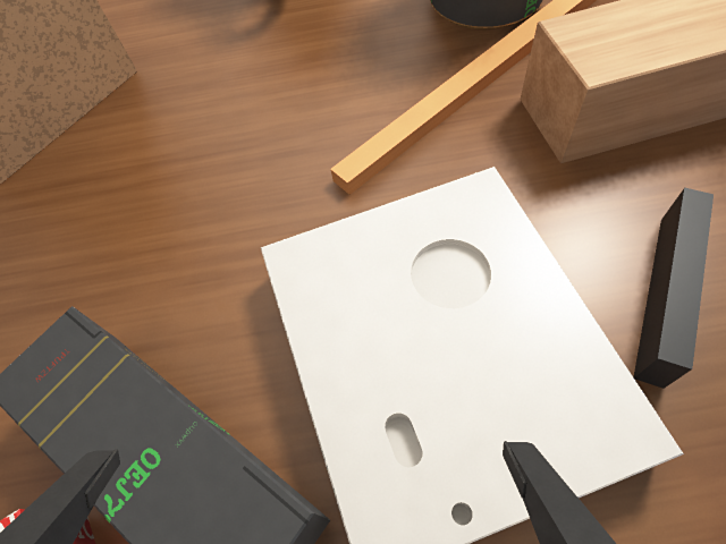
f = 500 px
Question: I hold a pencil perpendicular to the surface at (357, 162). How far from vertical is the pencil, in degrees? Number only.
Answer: 0

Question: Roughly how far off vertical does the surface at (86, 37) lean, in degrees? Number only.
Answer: 0

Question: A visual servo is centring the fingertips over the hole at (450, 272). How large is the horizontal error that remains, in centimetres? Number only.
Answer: 9

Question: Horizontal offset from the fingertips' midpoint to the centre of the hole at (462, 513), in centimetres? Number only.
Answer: 4

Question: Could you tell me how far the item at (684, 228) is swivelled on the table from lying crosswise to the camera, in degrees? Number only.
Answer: 67

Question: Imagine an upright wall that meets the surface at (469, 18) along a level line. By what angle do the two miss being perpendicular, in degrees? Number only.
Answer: 90

